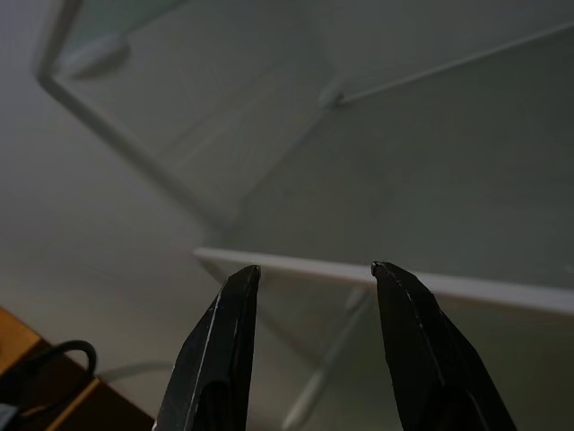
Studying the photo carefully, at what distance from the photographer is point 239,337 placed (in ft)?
0.246

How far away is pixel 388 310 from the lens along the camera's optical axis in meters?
0.094

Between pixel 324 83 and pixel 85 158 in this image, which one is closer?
pixel 85 158

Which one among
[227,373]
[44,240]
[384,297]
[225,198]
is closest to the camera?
[227,373]

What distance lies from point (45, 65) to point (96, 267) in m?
0.161

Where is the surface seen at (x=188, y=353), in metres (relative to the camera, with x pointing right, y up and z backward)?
(-0.020, -0.029, -0.073)

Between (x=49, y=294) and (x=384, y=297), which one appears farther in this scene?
(x=49, y=294)

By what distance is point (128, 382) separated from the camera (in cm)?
31.7

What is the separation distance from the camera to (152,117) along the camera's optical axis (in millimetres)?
330

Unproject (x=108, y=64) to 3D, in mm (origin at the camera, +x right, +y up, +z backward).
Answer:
(-149, 123, -302)

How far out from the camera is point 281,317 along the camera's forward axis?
16.36 inches

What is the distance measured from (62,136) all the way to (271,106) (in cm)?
21.6

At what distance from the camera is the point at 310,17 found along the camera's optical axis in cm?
44.4

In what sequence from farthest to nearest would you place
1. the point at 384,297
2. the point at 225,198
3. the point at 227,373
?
1. the point at 225,198
2. the point at 384,297
3. the point at 227,373

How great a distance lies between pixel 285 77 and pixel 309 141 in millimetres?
80

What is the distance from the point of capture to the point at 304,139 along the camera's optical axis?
1.464 ft

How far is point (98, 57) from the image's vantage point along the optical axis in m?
0.296

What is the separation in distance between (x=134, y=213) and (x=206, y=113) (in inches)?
4.82

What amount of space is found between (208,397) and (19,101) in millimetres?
293

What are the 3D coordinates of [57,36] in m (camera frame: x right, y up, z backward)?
(-0.174, 0.133, -0.275)

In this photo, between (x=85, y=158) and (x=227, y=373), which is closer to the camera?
(x=227, y=373)

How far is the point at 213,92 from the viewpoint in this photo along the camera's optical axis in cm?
37.1

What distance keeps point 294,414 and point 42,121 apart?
0.396 m
